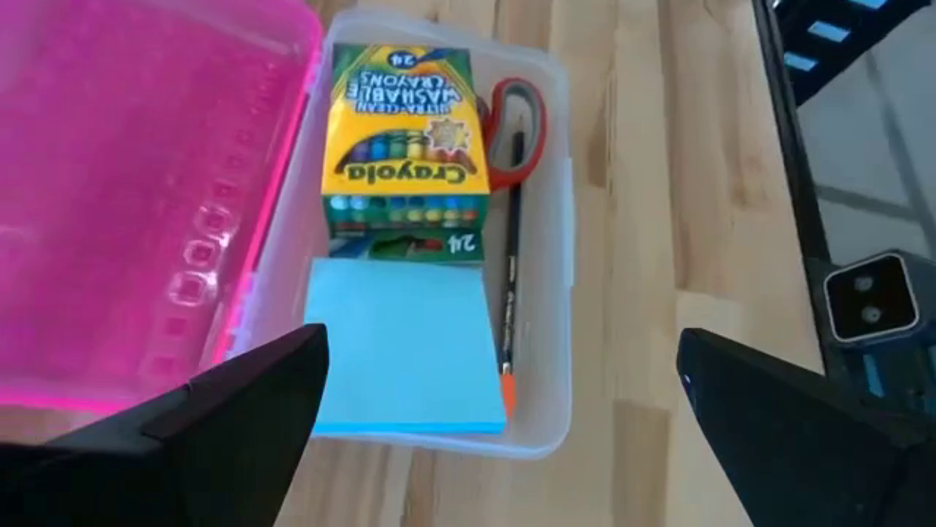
the light blue square notepad along-axis offset from fingertips (cm):
6.8
forward fingertip travel left to the yellow-green crayon box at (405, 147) (cm):
11.6
gap fingertips the orange pencil (cm):
12.8
claw alignment to the yellow-green crayon box (cm):
3.9 left, 3.5 up
